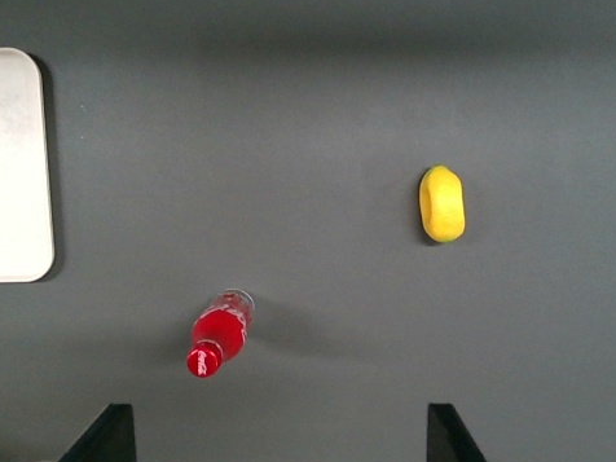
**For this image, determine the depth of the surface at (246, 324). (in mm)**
526 mm.

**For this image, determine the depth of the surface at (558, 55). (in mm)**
587 mm.

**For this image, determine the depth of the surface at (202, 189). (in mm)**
592 mm.

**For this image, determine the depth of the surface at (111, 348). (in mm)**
606 mm.

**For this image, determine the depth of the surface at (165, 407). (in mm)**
614 mm.

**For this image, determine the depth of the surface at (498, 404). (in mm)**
619 mm.

